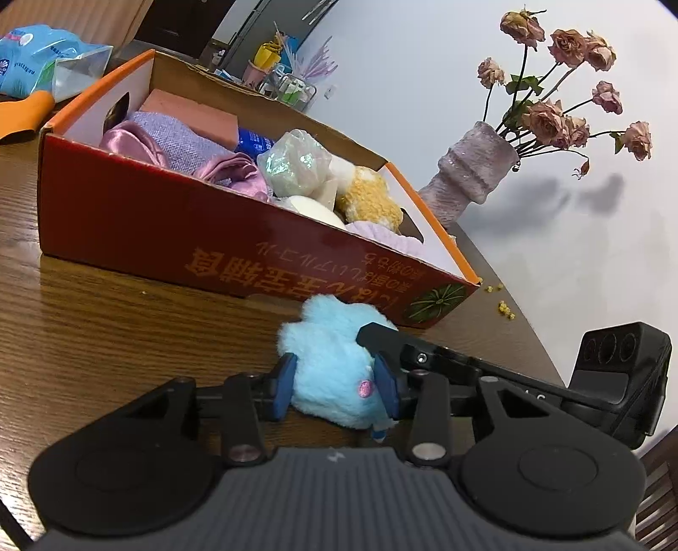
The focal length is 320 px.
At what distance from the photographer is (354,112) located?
1398 millimetres

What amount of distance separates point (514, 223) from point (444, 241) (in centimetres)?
54.6

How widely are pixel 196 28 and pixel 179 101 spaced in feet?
14.65

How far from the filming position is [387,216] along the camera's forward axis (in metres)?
0.32

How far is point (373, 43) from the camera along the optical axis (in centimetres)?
140.1

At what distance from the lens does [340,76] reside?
5.184 ft

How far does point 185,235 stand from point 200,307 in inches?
1.80

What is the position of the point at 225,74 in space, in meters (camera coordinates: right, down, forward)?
(-0.971, -1.801, 2.183)

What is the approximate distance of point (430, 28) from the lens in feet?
3.51

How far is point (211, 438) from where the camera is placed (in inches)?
4.64

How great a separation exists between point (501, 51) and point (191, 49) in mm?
4144

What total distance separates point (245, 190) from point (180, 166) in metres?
0.06

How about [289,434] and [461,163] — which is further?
[461,163]

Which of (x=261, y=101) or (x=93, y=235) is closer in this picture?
(x=93, y=235)

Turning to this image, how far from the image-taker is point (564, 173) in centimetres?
61.0

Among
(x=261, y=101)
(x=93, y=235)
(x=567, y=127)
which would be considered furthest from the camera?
(x=567, y=127)

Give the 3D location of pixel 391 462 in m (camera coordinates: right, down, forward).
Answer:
(0.011, 0.036, 0.056)

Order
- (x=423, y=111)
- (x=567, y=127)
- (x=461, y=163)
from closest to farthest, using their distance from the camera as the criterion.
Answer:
(x=567, y=127), (x=461, y=163), (x=423, y=111)

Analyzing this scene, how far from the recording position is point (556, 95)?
61.9cm

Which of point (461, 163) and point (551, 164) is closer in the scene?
point (461, 163)

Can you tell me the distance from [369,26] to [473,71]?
3.447ft

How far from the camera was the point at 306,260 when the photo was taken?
0.17 m

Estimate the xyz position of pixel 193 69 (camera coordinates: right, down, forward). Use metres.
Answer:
(-0.144, -0.213, 0.238)
